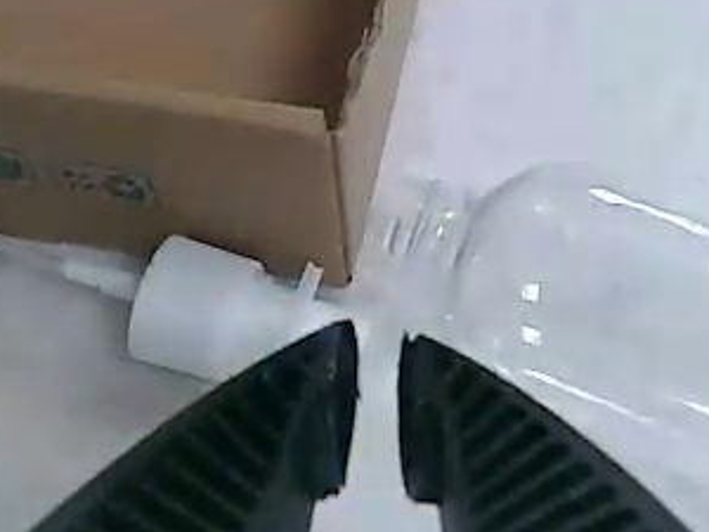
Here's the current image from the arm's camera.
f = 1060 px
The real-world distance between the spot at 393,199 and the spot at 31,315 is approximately 75 millimeters.
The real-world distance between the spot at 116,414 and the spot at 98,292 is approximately 27 millimeters.
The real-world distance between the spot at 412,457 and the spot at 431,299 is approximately 82 millimeters.
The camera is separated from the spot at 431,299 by 211 millimeters.
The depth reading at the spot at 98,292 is 213 millimeters.
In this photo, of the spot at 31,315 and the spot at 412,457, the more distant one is the spot at 31,315.
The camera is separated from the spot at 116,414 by 199 millimeters.
